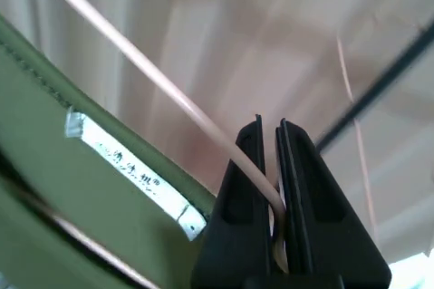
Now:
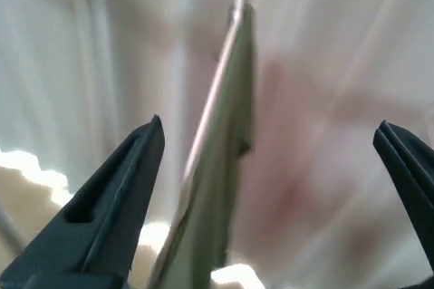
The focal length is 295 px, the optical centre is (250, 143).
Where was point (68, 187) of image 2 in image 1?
out of view
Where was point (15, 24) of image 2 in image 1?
out of view
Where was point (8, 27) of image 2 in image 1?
out of view
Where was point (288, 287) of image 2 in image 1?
hidden
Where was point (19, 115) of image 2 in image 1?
out of view
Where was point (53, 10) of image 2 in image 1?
out of view
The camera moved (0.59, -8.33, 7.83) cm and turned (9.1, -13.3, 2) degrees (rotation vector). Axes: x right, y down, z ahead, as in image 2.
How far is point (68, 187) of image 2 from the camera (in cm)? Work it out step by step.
Same point in image 1: out of view, so can't triangulate
Depth by eye ≈ 101.1 cm
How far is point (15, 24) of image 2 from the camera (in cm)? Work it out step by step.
Same point in image 1: out of view, so can't triangulate
Depth by eye ≈ 55.9 cm
